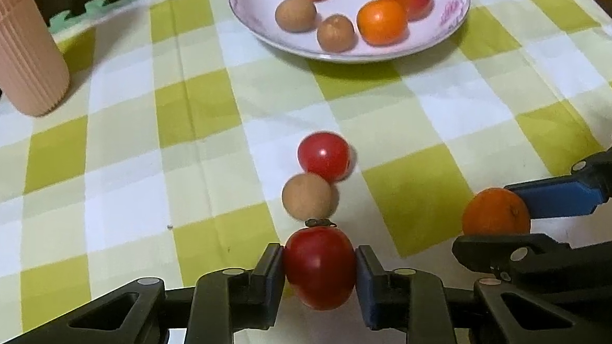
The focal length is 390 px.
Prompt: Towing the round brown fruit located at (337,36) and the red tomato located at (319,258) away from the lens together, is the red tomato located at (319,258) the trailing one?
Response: yes

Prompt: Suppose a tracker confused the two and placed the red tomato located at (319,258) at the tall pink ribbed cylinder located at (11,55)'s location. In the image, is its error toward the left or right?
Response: left

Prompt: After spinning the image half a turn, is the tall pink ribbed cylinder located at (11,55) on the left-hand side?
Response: no

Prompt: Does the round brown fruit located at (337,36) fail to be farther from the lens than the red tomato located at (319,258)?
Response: no

